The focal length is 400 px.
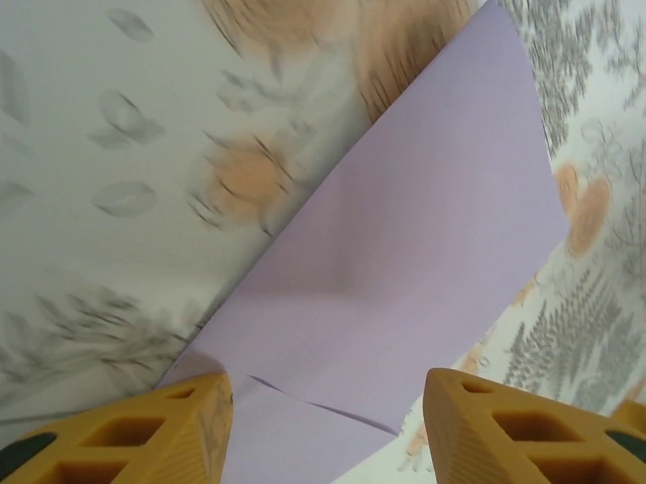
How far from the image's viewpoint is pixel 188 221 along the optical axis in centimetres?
7.6

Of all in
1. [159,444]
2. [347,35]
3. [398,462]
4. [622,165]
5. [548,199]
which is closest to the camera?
[159,444]

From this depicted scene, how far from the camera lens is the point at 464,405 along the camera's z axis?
0.07 m

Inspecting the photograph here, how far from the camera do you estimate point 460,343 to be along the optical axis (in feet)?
0.48

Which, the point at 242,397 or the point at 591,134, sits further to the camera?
the point at 591,134

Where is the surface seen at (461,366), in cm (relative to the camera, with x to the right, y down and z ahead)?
(5.9, 5.1, 16.3)

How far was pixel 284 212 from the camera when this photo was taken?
0.09 m

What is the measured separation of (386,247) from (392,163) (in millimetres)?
22

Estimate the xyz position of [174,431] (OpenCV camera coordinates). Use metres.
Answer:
(-0.024, 0.031, 0.065)

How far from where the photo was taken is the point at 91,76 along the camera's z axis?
0.06 meters

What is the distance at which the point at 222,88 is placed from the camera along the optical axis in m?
0.07

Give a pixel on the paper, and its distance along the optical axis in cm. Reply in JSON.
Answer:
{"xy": [404, 273], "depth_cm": 11.2}

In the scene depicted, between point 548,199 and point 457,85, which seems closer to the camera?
point 457,85

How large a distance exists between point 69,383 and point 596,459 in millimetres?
88

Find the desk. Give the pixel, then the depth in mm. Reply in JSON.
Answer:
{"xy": [102, 121], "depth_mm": 63}

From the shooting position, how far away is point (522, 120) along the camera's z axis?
10.8 centimetres

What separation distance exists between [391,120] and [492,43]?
0.03 m

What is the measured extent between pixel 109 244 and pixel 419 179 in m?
0.07

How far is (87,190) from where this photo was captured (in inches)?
2.55
